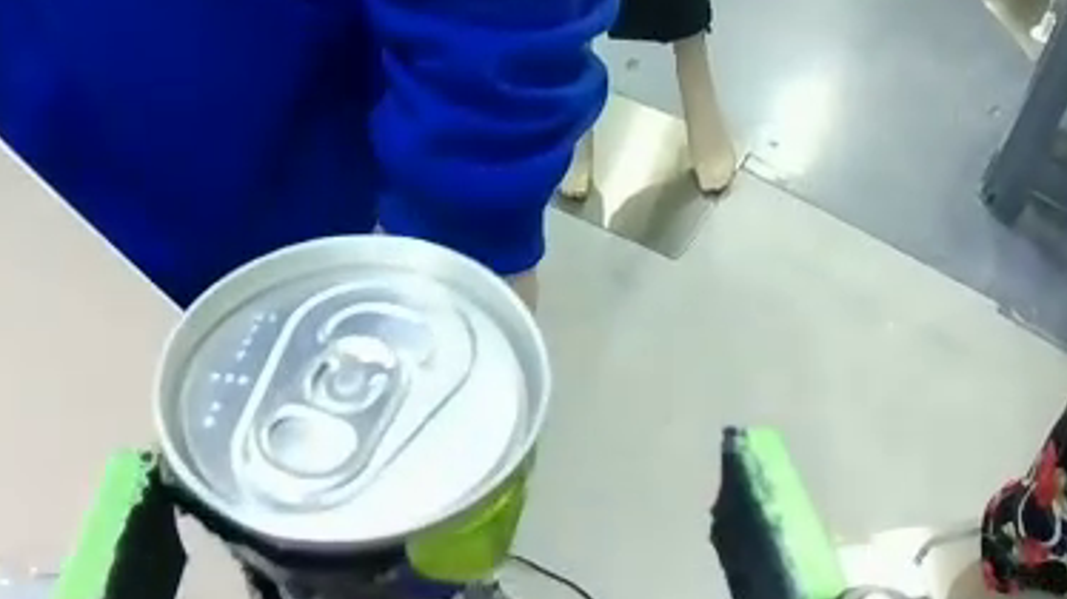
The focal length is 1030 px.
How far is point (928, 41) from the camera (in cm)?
182.3
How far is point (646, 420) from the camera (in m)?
1.23
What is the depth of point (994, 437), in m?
1.16
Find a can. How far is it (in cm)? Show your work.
Position in the image: (352, 395)
Opposite edges: (169, 481), (514, 529)
Span in pixels = √((514 - 169)² + (529 - 481)²) = 348 px
Physical span ≈ 4.4 cm
Depth = focal length · physical span / span in pixels = 1030 · 4.4 / 348 = 13.0 cm
